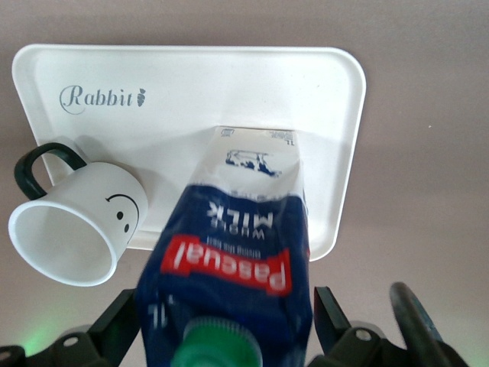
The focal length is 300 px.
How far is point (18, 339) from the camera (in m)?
0.509
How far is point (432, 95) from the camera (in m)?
0.244
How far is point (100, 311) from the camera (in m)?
0.444
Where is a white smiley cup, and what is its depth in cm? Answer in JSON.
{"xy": [73, 231], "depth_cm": 29.7}
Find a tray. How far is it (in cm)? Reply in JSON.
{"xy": [141, 108], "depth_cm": 27.5}
